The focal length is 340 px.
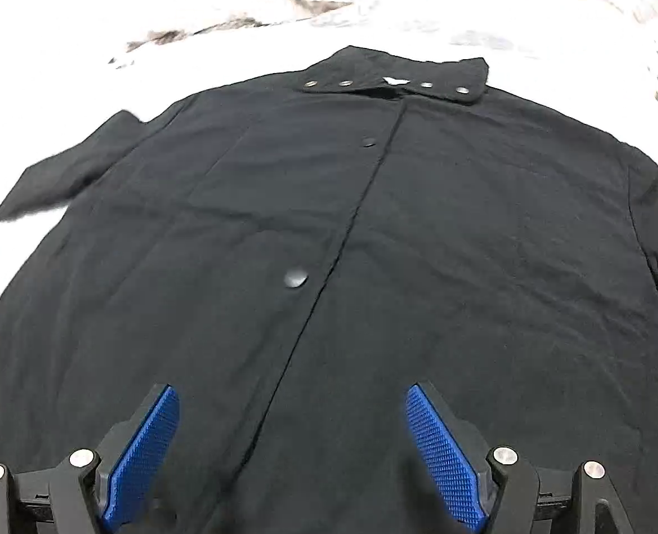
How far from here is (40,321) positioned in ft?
0.641

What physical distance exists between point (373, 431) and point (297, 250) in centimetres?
10.9

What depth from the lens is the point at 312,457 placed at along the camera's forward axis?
0.404 feet

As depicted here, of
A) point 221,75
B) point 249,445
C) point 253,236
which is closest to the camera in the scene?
point 249,445

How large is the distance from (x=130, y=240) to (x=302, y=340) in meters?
0.163

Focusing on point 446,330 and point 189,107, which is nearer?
point 446,330

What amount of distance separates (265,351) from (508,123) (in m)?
0.271

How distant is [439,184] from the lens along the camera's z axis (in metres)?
0.217

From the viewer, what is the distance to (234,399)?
143mm

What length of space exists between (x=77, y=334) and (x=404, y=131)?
0.291 meters

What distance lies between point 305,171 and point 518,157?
16.4cm

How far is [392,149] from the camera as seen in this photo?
0.822ft

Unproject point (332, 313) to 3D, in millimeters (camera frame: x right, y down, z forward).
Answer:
(2, 23, 168)

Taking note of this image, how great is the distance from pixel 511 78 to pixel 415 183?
0.310m

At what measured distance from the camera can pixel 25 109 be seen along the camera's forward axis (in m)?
0.644

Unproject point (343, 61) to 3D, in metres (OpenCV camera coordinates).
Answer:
(0.022, -0.244, 0.356)

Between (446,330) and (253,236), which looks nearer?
(446,330)

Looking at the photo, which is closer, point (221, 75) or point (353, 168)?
point (353, 168)

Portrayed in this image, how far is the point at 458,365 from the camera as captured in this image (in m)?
0.142

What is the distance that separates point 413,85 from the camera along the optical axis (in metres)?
0.309

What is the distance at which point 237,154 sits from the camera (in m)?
0.277

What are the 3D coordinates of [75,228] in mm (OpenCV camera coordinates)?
(-231, -40, 253)

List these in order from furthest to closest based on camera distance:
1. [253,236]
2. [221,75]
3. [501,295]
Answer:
[221,75] > [253,236] > [501,295]
